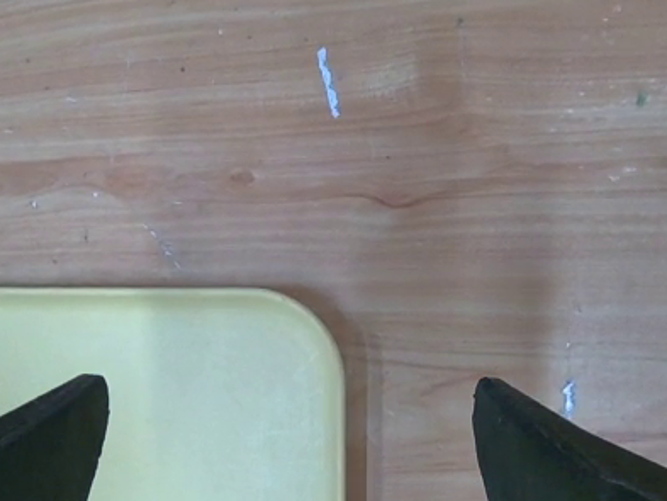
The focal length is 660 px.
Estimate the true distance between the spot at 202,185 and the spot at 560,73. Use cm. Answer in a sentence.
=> The segment joining the spot at 202,185 and the spot at 560,73 has a length of 13.6 centimeters.
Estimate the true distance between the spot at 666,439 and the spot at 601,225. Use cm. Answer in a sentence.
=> The segment joining the spot at 666,439 and the spot at 601,225 has a length of 7.5 centimeters.
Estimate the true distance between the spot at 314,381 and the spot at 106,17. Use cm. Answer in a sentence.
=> The segment joining the spot at 314,381 and the spot at 106,17 has a length of 16.8 centimeters.
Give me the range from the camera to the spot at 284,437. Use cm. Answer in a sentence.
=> Along the camera's viewing axis, the spot at 284,437 is 24.5 centimeters out.
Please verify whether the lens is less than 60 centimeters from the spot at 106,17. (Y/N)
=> Y.
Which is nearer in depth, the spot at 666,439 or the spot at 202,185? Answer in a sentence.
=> Of the spot at 666,439 and the spot at 202,185, the one in front from the camera's view is the spot at 666,439.
